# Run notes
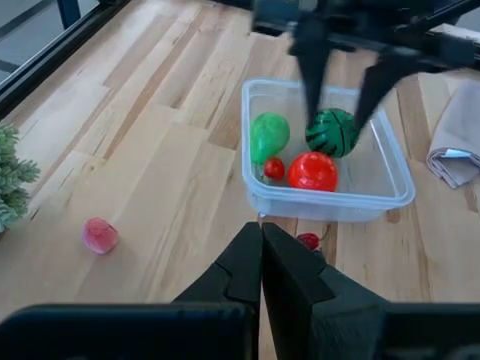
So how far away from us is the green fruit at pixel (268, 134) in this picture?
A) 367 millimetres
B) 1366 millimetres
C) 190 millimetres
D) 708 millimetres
A) 367 millimetres
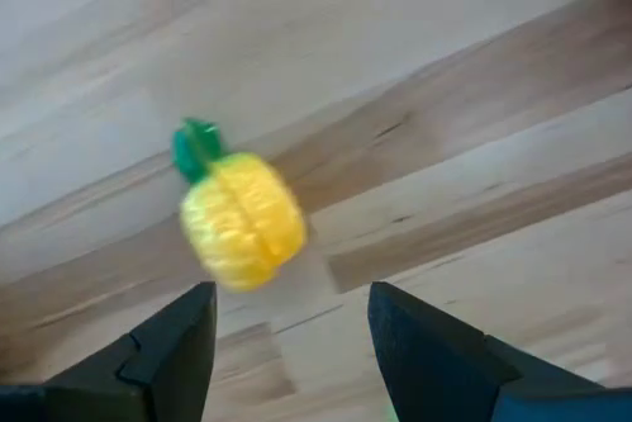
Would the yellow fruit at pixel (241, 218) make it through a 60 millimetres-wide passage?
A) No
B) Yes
B) Yes
